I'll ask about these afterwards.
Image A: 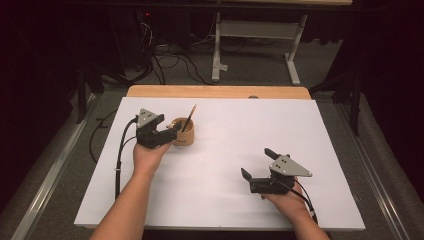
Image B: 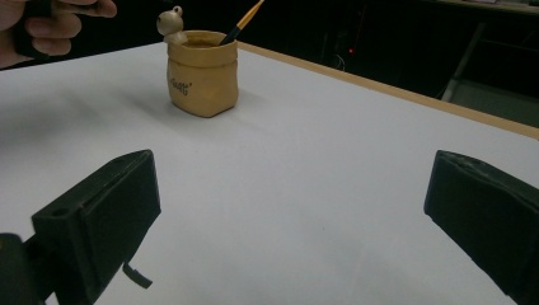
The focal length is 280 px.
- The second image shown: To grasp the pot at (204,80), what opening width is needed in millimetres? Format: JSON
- {"answer_mm": 78}
